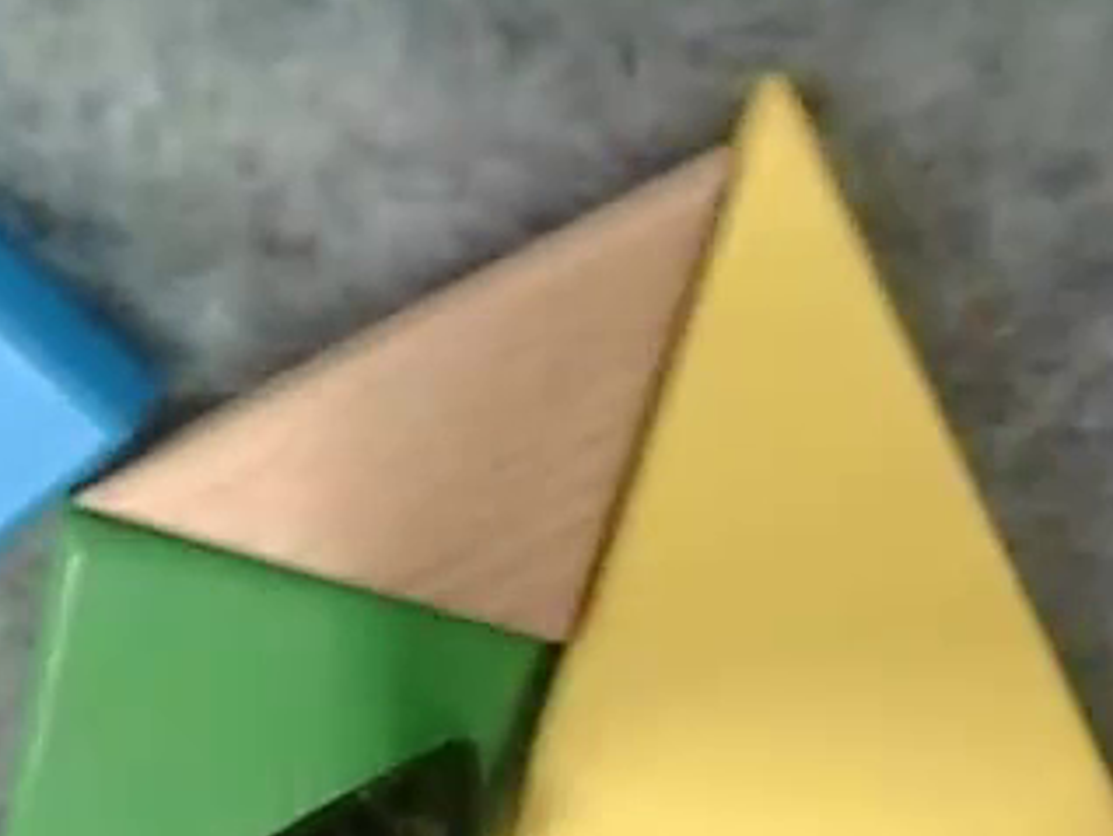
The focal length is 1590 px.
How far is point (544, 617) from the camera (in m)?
0.110
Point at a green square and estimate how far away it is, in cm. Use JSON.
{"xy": [215, 718], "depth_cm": 11.6}
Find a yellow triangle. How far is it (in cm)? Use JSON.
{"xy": [824, 645], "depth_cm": 11.1}
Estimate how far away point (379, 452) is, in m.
0.105
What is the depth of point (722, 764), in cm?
11.6
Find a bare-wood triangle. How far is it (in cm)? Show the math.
Pixel: (460, 452)
Edges: (406, 312), (571, 625)
Size in the image = sqrt((571 - 406)^2 + (625 - 312)^2) = 354 px
True size: about 2.5 cm
Depth = focal length * true size / size in the image = 1590 * 2.5 / 354 = 11.2 cm
